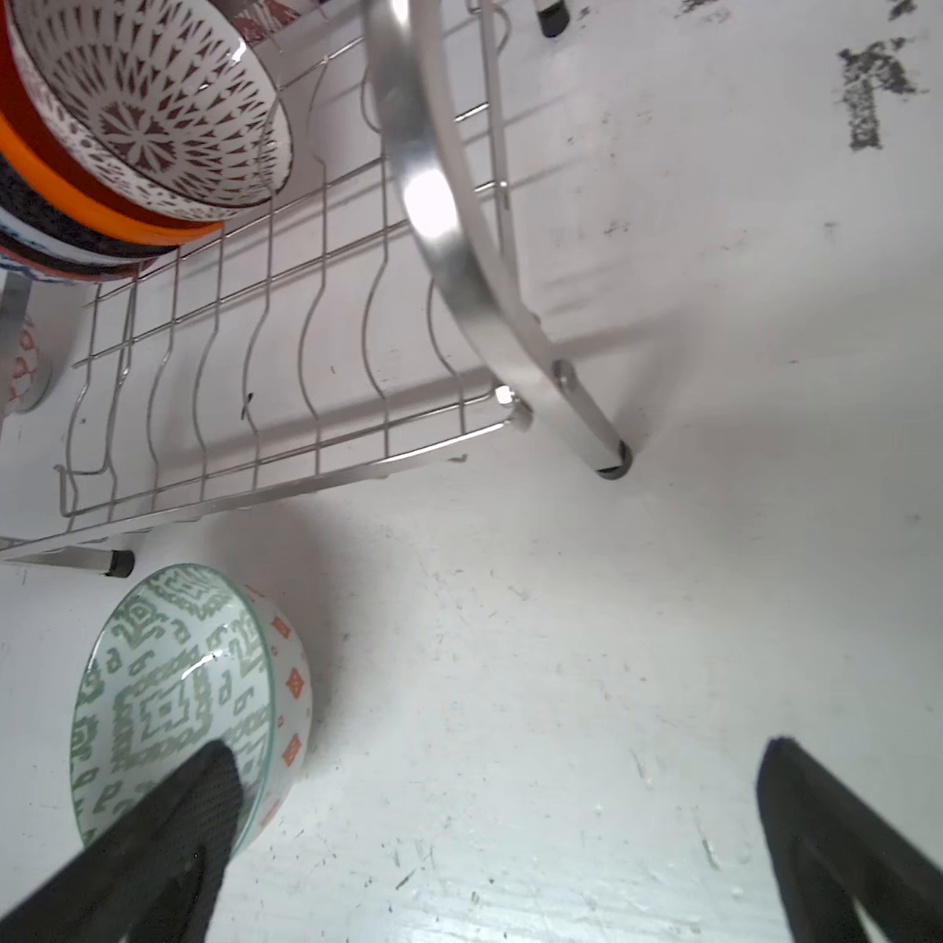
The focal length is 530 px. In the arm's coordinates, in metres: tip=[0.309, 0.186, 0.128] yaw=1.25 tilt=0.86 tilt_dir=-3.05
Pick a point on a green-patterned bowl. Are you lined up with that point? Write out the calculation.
Green-patterned bowl: pixel (172, 692)
Spot straight below the gripper: (627, 699)
Gap right in the image ≈ -0.217 m
Gap up in the image ≈ -0.003 m
Image right, in the arm's axes = (cos(yaw), sin(yaw)) = (cos(1.25), sin(1.25)) = (0.315, 0.949)
Image up, in the arm's axes = (-sin(yaw), cos(yaw)) = (-0.949, 0.315)
Move = gap right × image right + gap up × image up = -0.217 × (0.315, 0.949) + (-0.003) × (-0.949, 0.315) = (-0.066, -0.207) m
Target = tip + move = (0.309, 0.186) + (-0.066, -0.207) = (0.243, -0.021) m
Distance to move = √((-0.066)² + (-0.207)²) = 0.217 m
Lined up (within 0.02 m)? 0.217 ≥ 0.02, so no
